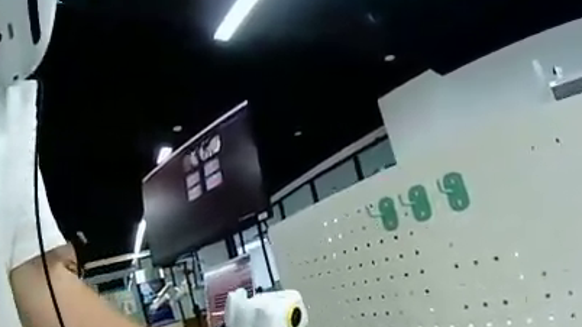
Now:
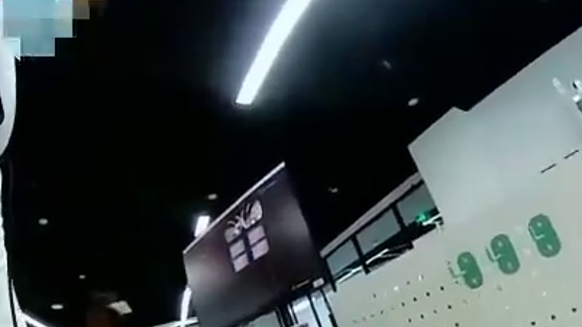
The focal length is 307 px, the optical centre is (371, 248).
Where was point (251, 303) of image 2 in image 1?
[200, 232]
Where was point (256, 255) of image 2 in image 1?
[210, 186]
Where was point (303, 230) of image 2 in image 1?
[255, 165]
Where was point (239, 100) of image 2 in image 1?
[217, 36]
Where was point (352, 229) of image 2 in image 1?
[311, 174]
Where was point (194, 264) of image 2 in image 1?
[151, 192]
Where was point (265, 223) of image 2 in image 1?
[221, 156]
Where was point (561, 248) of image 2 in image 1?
[469, 205]
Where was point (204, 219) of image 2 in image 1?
[167, 150]
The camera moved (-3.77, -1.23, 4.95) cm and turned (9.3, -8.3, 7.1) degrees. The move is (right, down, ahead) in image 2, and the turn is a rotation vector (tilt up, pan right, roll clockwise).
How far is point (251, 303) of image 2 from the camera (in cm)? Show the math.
Match in image 1: (200, 232)
Lens distortion: too large to triangulate
Estimated depth ≈ 83.0 cm
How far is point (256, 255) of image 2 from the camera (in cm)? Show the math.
Match in image 1: (210, 186)
Lens distortion: too large to triangulate
Estimated depth ≈ 82.1 cm
